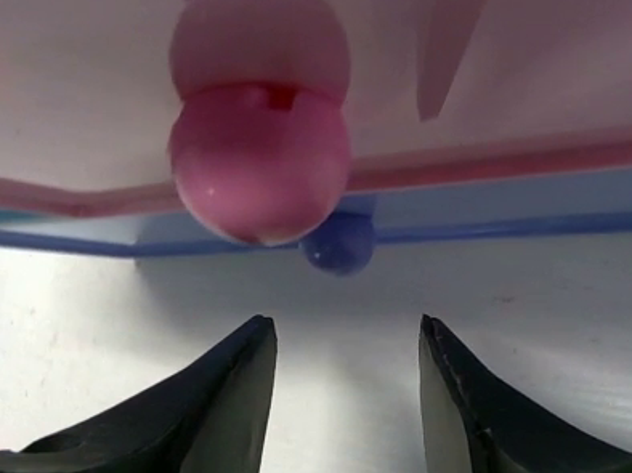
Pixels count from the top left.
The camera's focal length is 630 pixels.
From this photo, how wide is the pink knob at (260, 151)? 1.9cm
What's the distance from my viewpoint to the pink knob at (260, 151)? 6.2cm
